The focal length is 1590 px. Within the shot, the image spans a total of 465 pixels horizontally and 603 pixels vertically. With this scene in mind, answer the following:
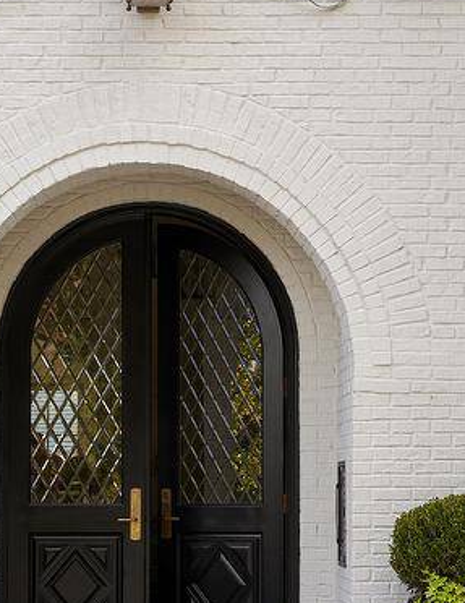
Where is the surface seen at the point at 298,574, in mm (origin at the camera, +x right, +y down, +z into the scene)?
(385, 1583, 9227)

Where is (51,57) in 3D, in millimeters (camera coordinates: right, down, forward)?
(-965, -1297, 8467)

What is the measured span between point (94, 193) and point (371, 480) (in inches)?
94.4

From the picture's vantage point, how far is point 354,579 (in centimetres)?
835

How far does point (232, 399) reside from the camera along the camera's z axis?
9.48 meters

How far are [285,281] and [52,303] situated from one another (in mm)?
1384

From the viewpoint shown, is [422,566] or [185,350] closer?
[422,566]

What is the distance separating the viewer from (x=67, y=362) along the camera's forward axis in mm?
9379

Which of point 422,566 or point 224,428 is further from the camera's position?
point 224,428

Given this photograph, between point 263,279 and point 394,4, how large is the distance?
72.3 inches

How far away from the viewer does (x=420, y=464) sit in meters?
8.40

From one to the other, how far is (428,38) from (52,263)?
2541 mm

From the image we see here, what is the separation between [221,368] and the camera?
9509 mm

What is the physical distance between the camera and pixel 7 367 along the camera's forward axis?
9.28 meters

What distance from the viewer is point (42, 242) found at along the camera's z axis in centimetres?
931

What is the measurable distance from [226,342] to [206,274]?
1.40 feet

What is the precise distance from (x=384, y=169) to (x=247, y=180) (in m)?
0.73

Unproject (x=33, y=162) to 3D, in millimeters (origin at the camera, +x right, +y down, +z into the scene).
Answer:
(-1054, -733, 8410)

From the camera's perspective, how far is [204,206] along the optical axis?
9.36 m

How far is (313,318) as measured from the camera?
929cm
